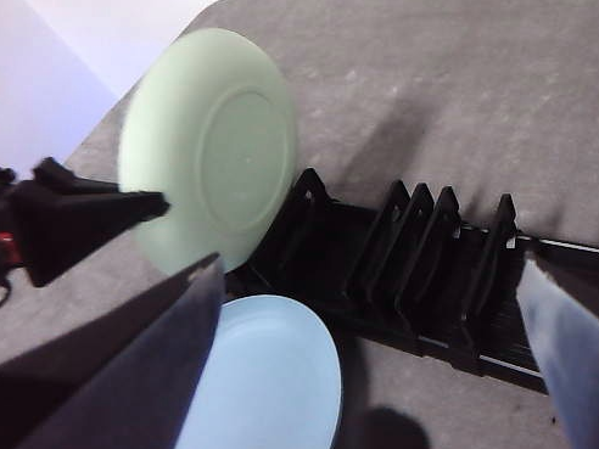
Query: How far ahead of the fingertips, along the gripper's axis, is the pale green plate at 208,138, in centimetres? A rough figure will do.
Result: Approx. 26 centimetres.
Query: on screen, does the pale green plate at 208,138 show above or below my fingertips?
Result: Above.
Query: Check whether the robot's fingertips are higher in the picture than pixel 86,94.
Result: No.
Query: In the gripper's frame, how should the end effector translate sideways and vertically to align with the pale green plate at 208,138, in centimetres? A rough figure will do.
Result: Left: 12 centimetres; down: 5 centimetres.
